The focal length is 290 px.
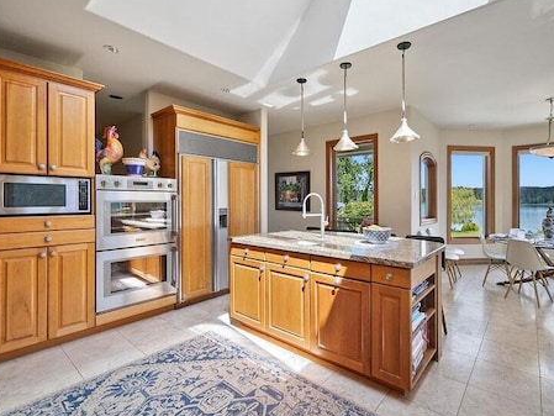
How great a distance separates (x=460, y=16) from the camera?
196 centimetres

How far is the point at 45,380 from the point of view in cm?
232

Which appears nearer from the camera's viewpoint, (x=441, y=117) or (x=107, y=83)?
(x=107, y=83)

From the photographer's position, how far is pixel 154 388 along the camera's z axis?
6.89 ft

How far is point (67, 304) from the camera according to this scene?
112 inches

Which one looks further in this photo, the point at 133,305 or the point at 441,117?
the point at 441,117

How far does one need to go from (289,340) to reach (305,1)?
124 inches

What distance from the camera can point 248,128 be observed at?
4.21 m

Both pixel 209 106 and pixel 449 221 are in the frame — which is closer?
pixel 209 106

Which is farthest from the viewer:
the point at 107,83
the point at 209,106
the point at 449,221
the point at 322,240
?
the point at 449,221

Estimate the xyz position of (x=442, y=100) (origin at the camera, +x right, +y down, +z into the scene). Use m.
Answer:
(2.34, -1.50, 3.75)

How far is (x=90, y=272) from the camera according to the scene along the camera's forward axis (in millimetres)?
2957

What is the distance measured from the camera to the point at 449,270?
13.6 feet

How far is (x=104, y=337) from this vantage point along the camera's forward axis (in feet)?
9.66

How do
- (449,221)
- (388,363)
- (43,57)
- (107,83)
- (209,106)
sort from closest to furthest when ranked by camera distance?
(388,363), (43,57), (107,83), (209,106), (449,221)

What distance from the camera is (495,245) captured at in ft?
16.8

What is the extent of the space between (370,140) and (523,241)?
2.54 metres

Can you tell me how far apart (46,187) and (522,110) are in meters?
5.93

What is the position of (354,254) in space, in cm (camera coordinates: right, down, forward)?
(55, 32, 191)

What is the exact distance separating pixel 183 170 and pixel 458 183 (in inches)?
198

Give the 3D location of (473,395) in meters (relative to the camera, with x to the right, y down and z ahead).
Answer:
(1.29, 1.22, 1.71)

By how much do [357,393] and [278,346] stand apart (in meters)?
0.85

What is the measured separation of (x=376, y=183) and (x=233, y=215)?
88.3 inches
